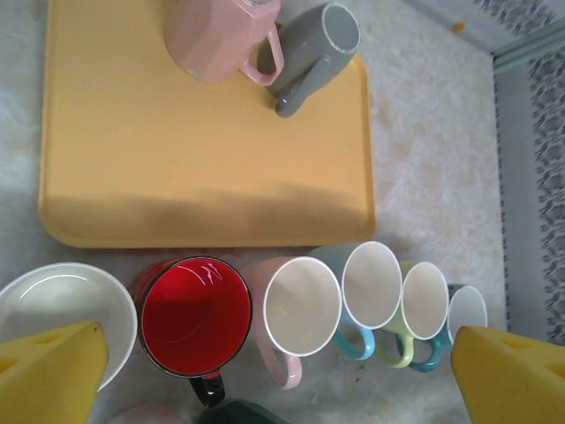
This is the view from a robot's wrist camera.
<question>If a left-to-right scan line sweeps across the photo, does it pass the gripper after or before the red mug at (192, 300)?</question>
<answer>After.</answer>
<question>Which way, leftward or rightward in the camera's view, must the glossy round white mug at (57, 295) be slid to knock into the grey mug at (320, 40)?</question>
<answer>Rightward.</answer>
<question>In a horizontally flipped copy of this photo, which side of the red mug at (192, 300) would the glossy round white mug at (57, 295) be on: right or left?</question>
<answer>Right.</answer>
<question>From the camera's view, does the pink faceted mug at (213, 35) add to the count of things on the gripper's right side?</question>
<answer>No.</answer>
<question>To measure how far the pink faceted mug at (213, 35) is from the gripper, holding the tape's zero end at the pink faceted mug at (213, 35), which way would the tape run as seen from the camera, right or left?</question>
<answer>Right.</answer>
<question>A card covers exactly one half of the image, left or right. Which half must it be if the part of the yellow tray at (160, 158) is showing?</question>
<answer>Right.</answer>
